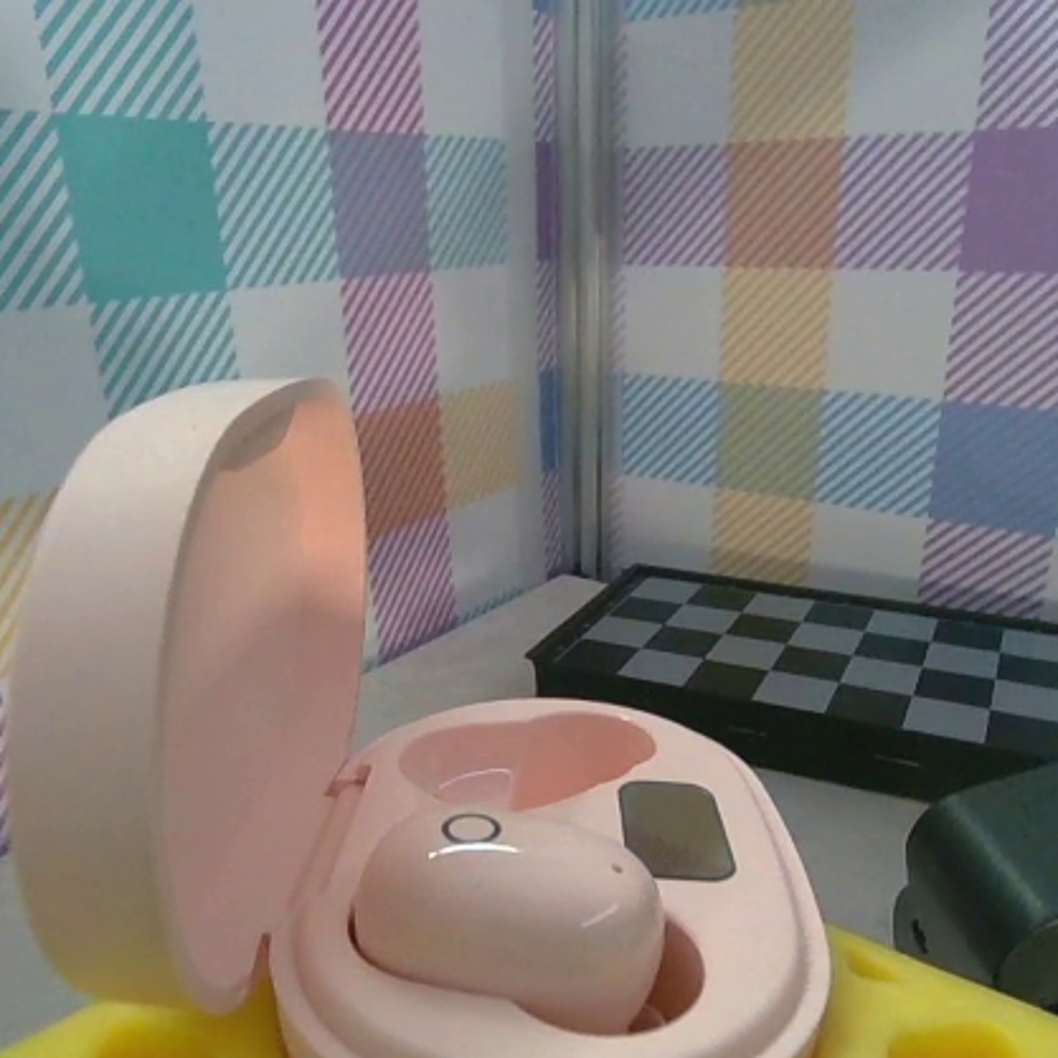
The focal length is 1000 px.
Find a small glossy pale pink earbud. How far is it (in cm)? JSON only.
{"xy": [529, 912], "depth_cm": 6.2}
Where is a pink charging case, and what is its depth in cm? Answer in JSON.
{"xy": [123, 724], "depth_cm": 4.9}
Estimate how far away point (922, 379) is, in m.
0.714
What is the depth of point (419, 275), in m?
0.695
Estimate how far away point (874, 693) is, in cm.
54.8
